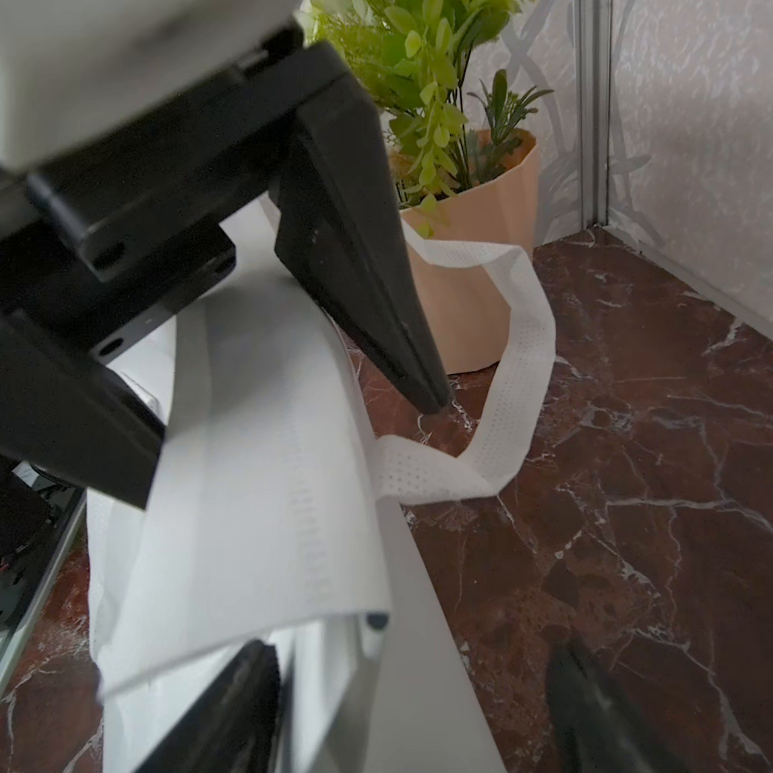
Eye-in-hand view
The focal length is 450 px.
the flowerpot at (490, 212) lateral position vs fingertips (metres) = 0.062 to the right
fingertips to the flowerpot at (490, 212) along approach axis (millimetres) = 339
